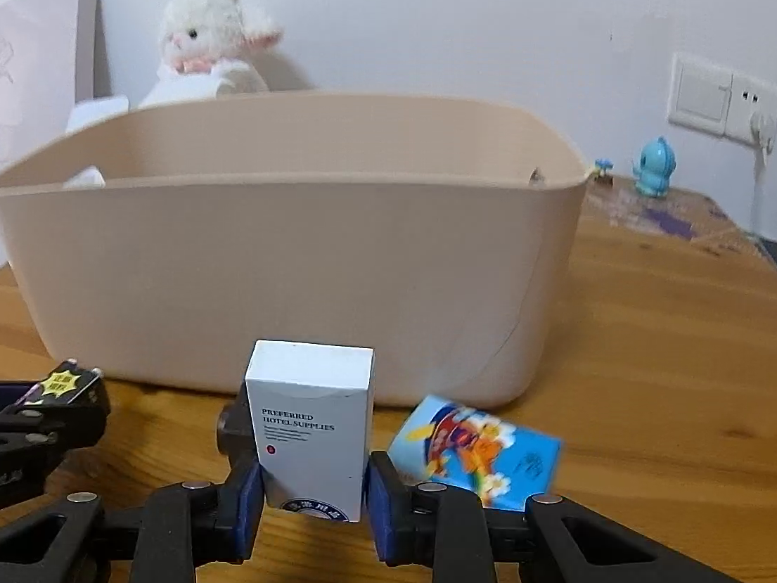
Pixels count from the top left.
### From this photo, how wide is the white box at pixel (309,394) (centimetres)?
approximately 2.7 cm

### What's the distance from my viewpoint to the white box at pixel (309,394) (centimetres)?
approximately 11.5 cm

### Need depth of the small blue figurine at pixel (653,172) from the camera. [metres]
approximately 0.504 m

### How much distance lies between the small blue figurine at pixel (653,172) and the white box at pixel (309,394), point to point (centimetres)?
approximately 59.9 cm

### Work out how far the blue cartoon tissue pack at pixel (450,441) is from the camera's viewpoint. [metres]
approximately 0.205 m

